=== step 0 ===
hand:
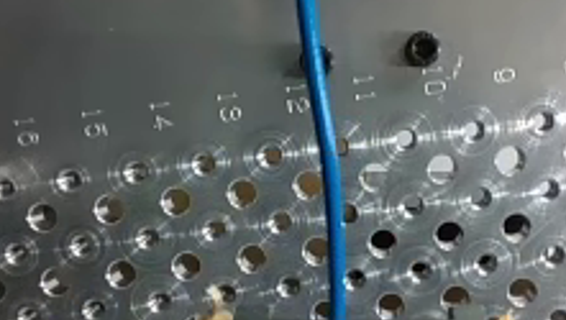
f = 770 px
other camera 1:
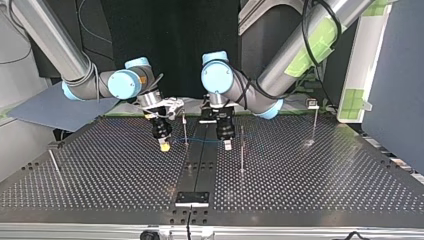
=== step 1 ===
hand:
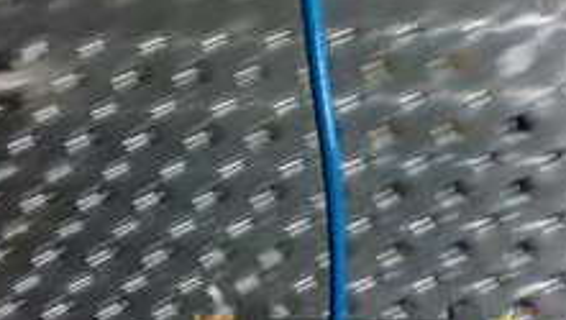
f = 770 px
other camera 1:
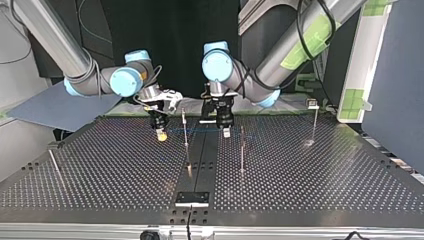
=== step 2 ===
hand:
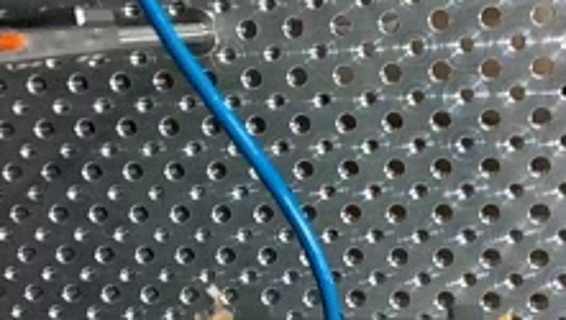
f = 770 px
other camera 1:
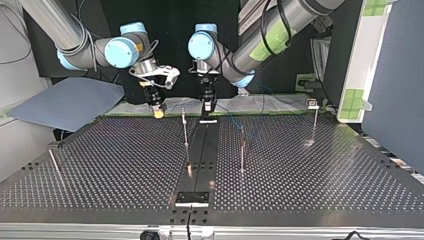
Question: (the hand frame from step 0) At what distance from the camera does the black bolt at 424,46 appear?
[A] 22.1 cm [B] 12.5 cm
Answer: [A] 22.1 cm

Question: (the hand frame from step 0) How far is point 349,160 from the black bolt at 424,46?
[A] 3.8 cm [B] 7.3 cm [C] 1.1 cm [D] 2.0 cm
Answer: [A] 3.8 cm

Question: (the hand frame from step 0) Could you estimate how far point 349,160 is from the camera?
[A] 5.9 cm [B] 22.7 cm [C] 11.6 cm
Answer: [B] 22.7 cm

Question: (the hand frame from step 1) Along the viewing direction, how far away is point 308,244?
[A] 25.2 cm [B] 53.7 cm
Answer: [A] 25.2 cm

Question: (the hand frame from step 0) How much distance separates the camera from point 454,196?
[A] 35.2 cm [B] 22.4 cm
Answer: [B] 22.4 cm

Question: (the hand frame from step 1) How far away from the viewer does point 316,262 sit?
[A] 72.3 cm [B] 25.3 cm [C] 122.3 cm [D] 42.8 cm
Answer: [B] 25.3 cm

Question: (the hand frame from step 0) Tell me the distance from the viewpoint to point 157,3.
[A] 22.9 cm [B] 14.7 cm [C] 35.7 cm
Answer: [A] 22.9 cm

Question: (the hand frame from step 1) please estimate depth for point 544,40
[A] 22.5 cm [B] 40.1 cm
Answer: [A] 22.5 cm

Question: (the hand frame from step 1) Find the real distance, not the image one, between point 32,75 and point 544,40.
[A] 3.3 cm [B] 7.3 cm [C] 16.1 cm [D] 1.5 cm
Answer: [C] 16.1 cm

